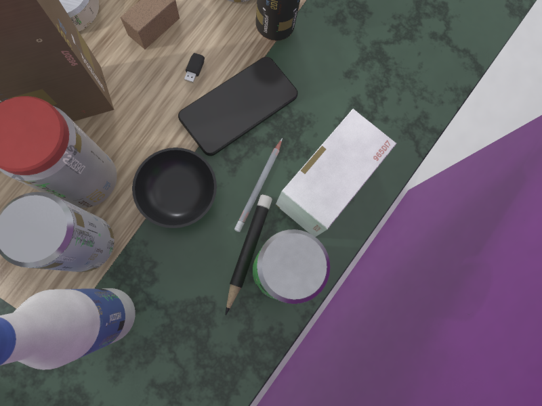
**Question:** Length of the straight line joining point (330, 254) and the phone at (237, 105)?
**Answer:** 21.9 cm.

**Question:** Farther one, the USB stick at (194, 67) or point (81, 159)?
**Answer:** The USB stick at (194, 67).

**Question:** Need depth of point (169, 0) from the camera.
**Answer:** 48.5 cm.

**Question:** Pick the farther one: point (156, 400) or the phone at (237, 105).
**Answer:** The phone at (237, 105).

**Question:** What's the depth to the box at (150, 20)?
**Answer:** 47.7 cm.

